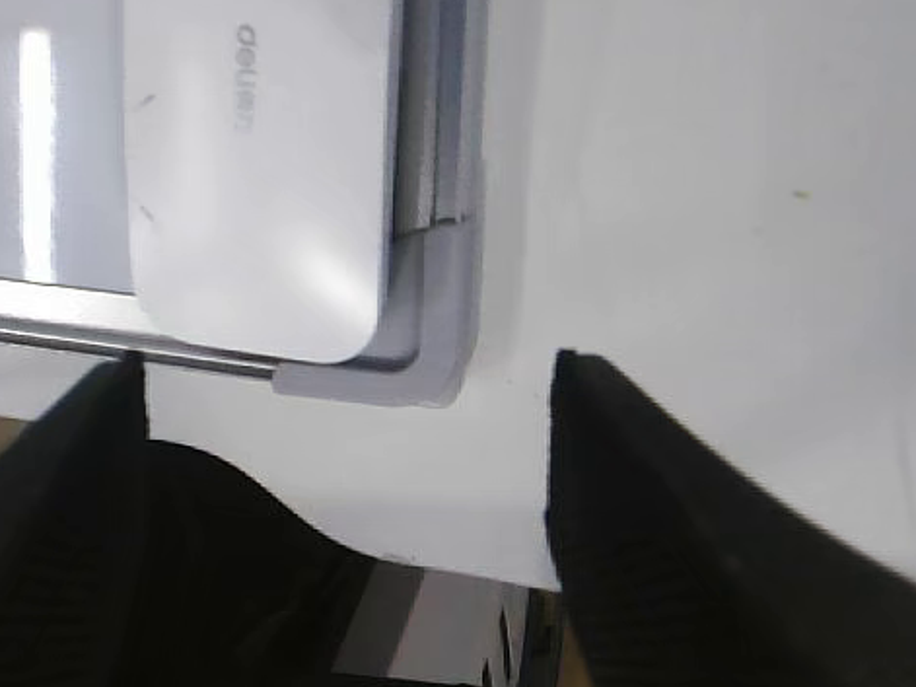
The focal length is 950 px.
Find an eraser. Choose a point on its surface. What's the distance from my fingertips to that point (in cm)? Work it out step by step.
Where the fingertips would meet: at (341, 417), depth: about 12.1 cm
Eraser: at (259, 78), depth: about 20.7 cm
Forward = object depth - fingertip depth = 20.7 - 12.1 = 8.6 cm
Right of the fingertips: about -1.9 cm
Down from the fingertips: about -5.6 cm
Total distance = sqrt(forward^2 + right^2 + down^2) = sqrt(8.6^2 + (-1.9)^2 + (-5.6)^2) = 10.4 cm
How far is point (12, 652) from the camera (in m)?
0.07
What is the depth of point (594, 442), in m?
0.10
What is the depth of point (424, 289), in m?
0.23
